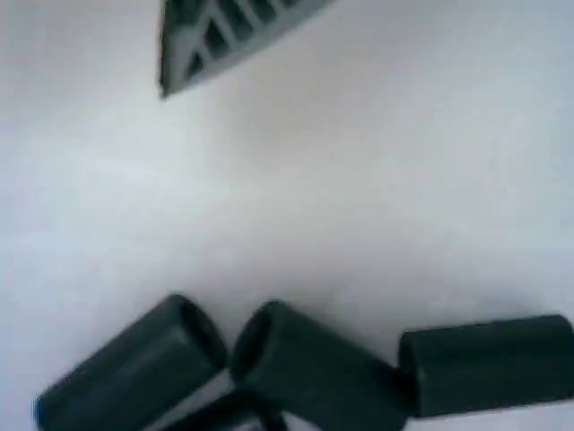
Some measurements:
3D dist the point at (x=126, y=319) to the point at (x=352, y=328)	9.0cm
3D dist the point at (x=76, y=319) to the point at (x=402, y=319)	13.0cm
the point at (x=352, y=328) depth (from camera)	16.1cm
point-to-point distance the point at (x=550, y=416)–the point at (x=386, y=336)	6.4cm
